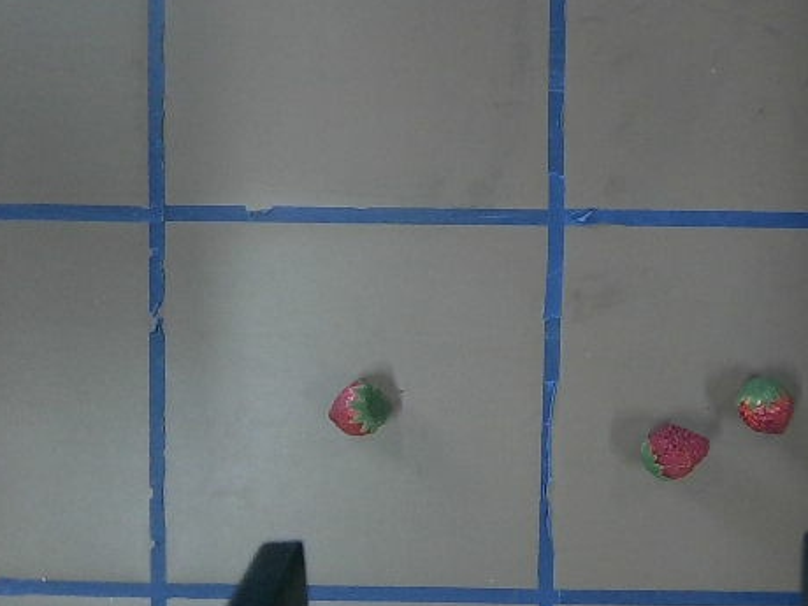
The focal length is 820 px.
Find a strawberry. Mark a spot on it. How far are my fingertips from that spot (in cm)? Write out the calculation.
Where the fingertips would meet: at (549, 556), depth: about 16.0 cm
Strawberry: at (673, 448), depth: about 47.7 cm
Forward = object depth - fingertip depth = 47.7 - 16.0 = 31.7 cm
Right of the fingertips: about 9.7 cm
Down from the fingertips: about 5.1 cm
Total distance = sqrt(forward^2 + right^2 + down^2) = sqrt(31.7^2 + 9.7^2 + 5.1^2) = 33.5 cm
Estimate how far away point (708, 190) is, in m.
0.494
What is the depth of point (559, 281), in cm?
49.9
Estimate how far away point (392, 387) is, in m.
0.504
